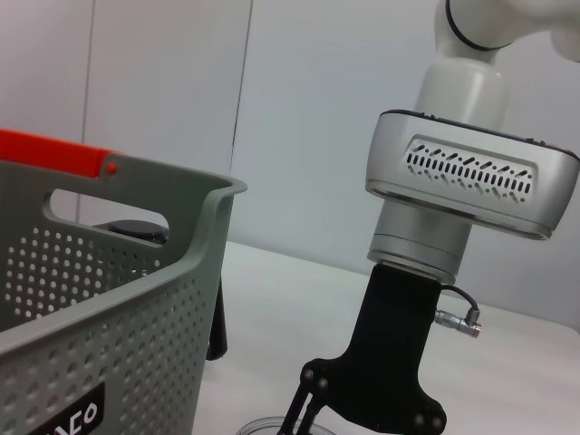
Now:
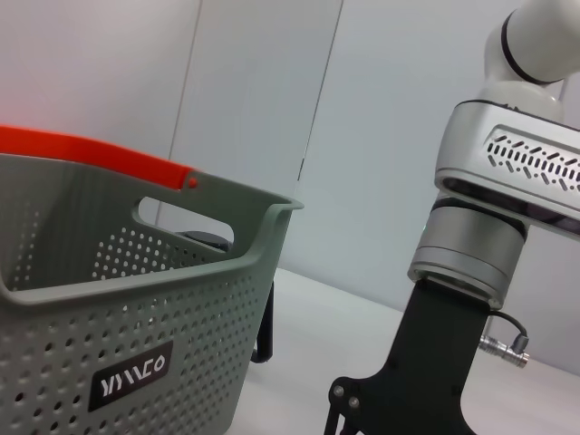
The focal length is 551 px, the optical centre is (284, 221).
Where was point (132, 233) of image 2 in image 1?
[46, 233]
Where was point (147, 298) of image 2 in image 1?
[60, 342]
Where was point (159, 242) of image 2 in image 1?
[80, 241]
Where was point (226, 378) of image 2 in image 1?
[178, 398]
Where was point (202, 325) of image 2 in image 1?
[140, 352]
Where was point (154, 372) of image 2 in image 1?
[85, 424]
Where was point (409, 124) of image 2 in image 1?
[345, 74]
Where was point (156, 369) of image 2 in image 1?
[87, 420]
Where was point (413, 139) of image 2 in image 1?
[351, 90]
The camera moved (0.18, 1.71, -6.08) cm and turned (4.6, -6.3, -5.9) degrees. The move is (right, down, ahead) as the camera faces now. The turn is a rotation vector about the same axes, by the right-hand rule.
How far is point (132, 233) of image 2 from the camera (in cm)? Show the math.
Same point in image 1: (46, 233)
Lens distortion: small
With the camera's turn undone = (46, 233) rotated by (-4.6, 6.3, 5.9) degrees = (112, 255)
Shift in y = 255 - 233 = 22 px
Pixels from centre = 255 - 221 = 34 px
Depth = (focal length * move down - pixels from centre * move ahead) / shift = (551 * 1.71 - 34 * (-6.08)) / 22 = (942.21 - (-206.72)) / 22 = 1148.93 / 22 = 52.2 cm
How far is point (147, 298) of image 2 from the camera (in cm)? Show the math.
Same point in image 1: (60, 342)
Lens distortion: small
With the camera's turn undone = (60, 342) rotated by (-4.6, 6.3, 5.9) degrees = (111, 363)
Shift in y = 363 - 298 = 65 px
Pixels from centre = 363 - 221 = 142 px
Depth = (focal length * move down - pixels from centre * move ahead) / shift = (551 * 1.71 - 142 * (-6.08)) / 65 = (942.21 - (-863.36)) / 65 = 1805.57 / 65 = 27.8 cm
